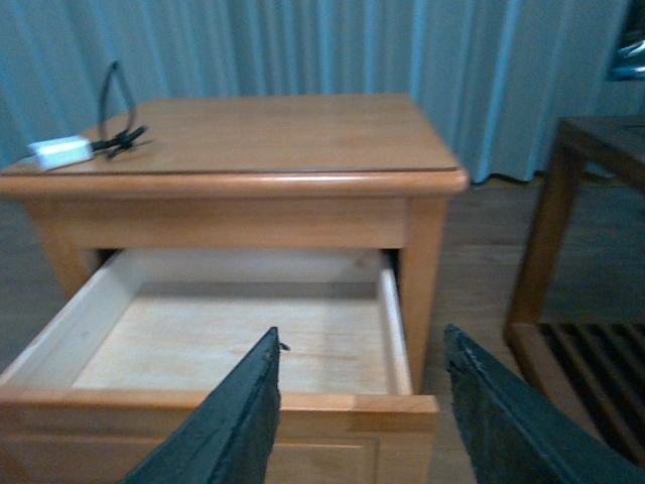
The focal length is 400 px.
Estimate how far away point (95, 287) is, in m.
0.448
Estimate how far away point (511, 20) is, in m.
1.227
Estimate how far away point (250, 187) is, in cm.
39.3
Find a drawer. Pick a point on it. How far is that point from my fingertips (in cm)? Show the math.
Where the fingertips would meet: pixel (354, 337), depth ≈ 10.0 cm
Drawer: pixel (148, 337), depth ≈ 47.0 cm
Forward = object depth − fingertip depth = 47.0 − 10.0 = 37.0 cm
Right of the fingertips ≈ -21.3 cm
Down from the fingertips ≈ 8.4 cm
Total distance = √(forward² + right² + down²) = √(37.0² + (-21.3)² + 8.4²) = 43.5 cm
